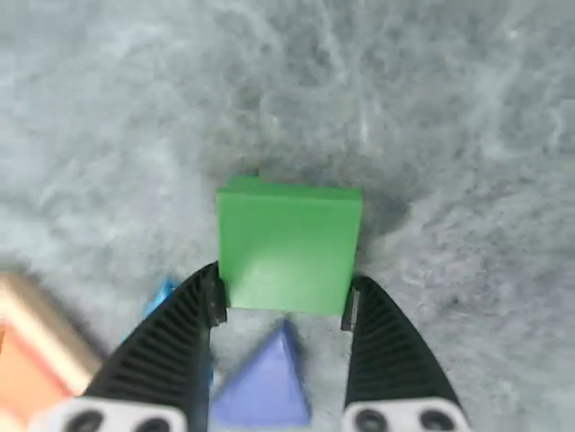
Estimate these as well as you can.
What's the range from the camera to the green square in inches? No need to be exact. It's about 4 inches away.
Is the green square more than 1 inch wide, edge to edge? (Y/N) Y
